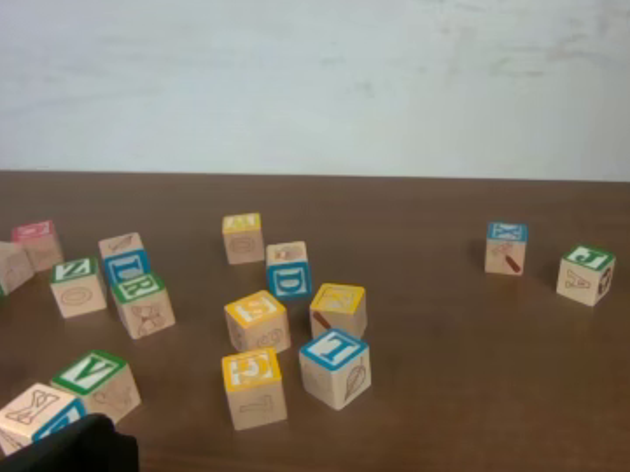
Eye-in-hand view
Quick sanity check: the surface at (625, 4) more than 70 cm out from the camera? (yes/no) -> No
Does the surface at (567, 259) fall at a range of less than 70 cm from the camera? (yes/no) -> Yes
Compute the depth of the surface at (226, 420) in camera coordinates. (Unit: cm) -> Around 33.7 cm
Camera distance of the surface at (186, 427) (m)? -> Around 0.335 m
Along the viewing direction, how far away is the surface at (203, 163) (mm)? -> Around 671 mm
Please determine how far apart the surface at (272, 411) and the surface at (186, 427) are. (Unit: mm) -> Around 50 mm
